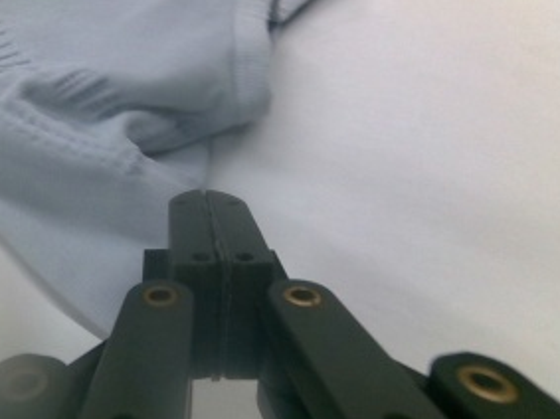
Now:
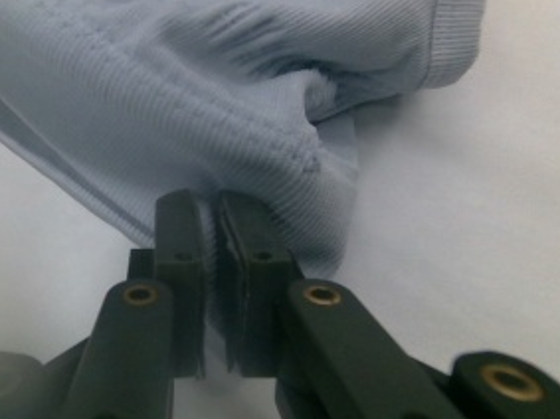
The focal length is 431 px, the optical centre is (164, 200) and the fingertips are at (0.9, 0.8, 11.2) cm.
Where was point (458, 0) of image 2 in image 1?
[248, 57]
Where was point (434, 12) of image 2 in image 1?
[232, 66]
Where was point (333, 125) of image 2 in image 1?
[186, 151]
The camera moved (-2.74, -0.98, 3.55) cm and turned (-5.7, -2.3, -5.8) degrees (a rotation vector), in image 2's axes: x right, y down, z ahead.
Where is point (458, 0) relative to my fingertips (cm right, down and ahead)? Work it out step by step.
Same point in image 1: (248, 57)
Lens distortion: small
Corrected for the turn = (248, 57) rotated by (5.7, 2.3, 5.8) degrees = (287, 17)
Shift in x = 287 - 458 = -171 px
Pixels from centre = 287 - 164 = 123 px
Depth = (focal length × move right - pixels from centre × move ahead) / shift = (431 × (-2.74) - 123 × 3.55) / (-171) = (-1180.94 - 436.65) / (-171) = -1617.59 / (-171) = 9.5 cm
Right of the camera = (x - centre x) × depth / focal length = (458 - 164) × 9.5 / 431 = 6.5 cm
Down from the camera = (y - centre y) × depth / focal length = (0 - 200) × 9.5 / 431 = -4.4 cm
From the fingertips = (right, down, depth) - fingertips = (6.5, -4.4, 9.5) - (0.9, 0.8, 11.2) = (5.6, -5.2, -1.7) cm
Is that point where the fingertips would close? no
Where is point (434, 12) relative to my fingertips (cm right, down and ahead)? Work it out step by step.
Same point in image 1: (232, 66)
Lens distortion: small
Corrected for the turn = (232, 66) rotated by (5.7, 2.3, 5.8) degrees = (269, 25)
Shift in x = 269 - 434 = -165 px
Pixels from centre = 269 - 164 = 105 px
Depth = (focal length × move right - pixels from centre × move ahead) / shift = (431 × (-2.74) - 105 × 3.55) / (-165) = (-1180.94 - 372.75) / (-165) = -1553.69 / (-165) = 9.4 cm
Right of the camera = (x - centre x) × depth / focal length = (434 - 164) × 9.4 / 431 = 5.9 cm
Down from the camera = (y - centre y) × depth / focal length = (12 - 200) × 9.4 / 431 = -4.1 cm
From the fingertips = (right, down, depth) - fingertips = (5.9, -4.1, 9.4) - (0.9, 0.8, 11.2) = (5.0, -4.9, -1.8) cm
Is that point where the fingertips would close? no
